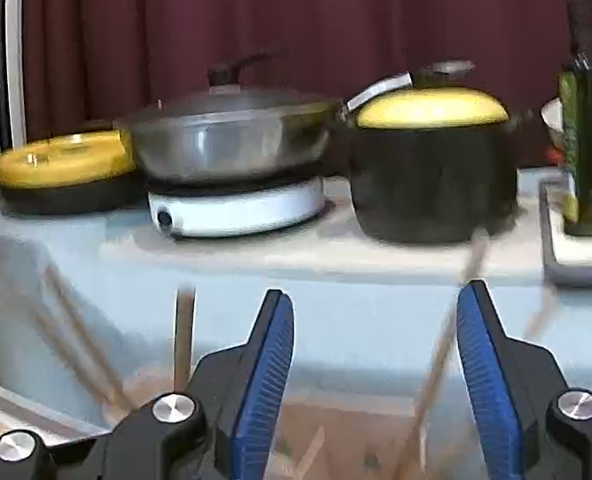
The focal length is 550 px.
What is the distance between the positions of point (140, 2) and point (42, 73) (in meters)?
0.296

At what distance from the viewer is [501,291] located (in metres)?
0.522

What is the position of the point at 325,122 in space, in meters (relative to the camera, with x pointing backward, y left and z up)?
(-0.691, -0.037, 0.151)

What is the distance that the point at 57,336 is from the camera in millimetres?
687

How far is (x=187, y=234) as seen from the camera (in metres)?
0.691

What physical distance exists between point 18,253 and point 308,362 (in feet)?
1.539

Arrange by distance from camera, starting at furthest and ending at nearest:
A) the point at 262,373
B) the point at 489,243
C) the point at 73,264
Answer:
1. the point at 73,264
2. the point at 489,243
3. the point at 262,373

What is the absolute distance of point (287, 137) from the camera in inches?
26.03

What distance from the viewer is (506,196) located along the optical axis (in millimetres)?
613

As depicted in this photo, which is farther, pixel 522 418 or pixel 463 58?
pixel 463 58

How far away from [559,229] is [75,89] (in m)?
1.082

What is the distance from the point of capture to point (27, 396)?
720 millimetres

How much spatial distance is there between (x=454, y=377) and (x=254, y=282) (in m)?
0.253

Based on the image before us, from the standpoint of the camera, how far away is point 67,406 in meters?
0.701

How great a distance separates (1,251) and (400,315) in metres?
0.588

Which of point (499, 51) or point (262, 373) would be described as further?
point (499, 51)

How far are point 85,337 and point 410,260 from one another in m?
0.420

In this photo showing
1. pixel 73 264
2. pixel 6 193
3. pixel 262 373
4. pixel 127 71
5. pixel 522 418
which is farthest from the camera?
pixel 127 71

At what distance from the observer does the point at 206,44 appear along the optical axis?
1070 millimetres

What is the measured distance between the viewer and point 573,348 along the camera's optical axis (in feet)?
1.412

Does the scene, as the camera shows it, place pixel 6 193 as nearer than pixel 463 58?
Yes

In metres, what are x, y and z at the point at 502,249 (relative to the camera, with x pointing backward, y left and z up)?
(-0.589, -0.233, -0.014)

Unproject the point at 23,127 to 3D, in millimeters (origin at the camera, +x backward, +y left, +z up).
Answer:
(-1167, 661, 244)
